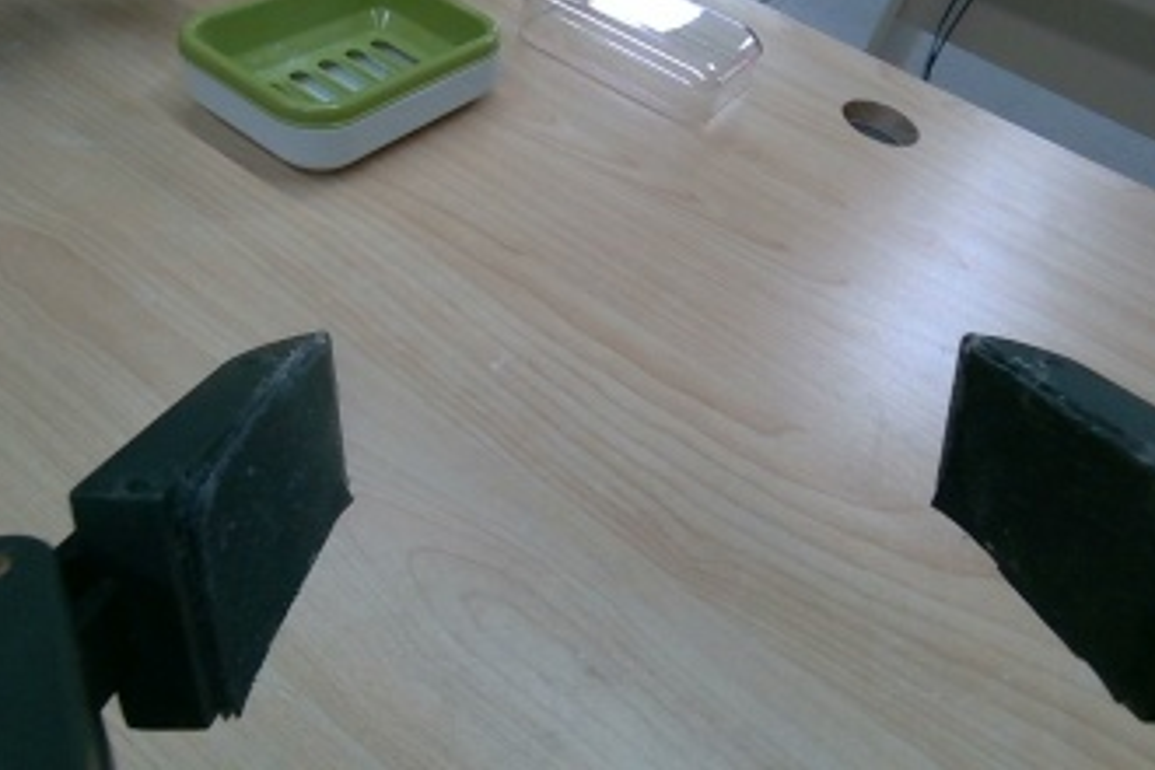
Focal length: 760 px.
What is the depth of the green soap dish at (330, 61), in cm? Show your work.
Actual size ≈ 13.7 cm
Opposite edges: (211, 108), (492, 21)
Size in the image = √((492 − 211)² + (108 − 21)²) = 294 px
Depth = focal length × actual size ÷ size in the image = 760 × 13.7 ÷ 294 = 35.4 cm
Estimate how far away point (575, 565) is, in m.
0.233
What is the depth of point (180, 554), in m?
0.062
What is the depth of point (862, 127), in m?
0.453
